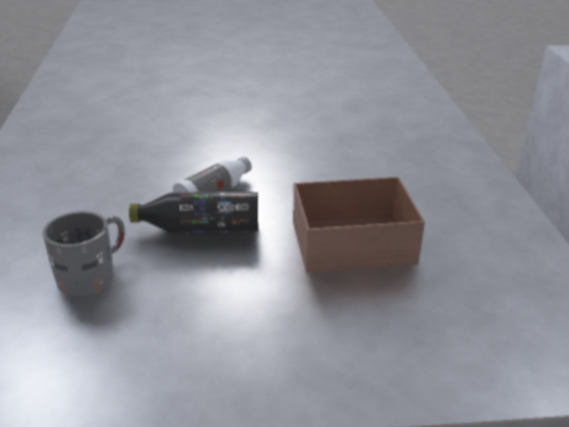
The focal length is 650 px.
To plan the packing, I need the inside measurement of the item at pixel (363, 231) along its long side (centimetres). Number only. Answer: 15.8
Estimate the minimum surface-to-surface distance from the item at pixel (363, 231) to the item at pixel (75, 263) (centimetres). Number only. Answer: 24.9
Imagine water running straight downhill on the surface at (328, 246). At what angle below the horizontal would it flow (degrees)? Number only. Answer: 90
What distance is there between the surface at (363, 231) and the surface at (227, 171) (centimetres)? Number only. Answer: 28.8
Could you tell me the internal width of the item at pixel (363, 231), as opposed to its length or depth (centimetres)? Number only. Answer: 12.2
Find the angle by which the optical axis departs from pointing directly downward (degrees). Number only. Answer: 57
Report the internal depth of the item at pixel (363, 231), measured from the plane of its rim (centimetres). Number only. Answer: 7.0
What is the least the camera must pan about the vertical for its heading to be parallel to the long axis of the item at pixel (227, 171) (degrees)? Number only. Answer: 40
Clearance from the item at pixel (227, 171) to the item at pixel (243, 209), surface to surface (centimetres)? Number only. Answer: 0.9
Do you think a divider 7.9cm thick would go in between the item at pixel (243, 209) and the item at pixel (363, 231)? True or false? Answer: false
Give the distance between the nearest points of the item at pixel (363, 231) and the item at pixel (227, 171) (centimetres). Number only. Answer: 13.2
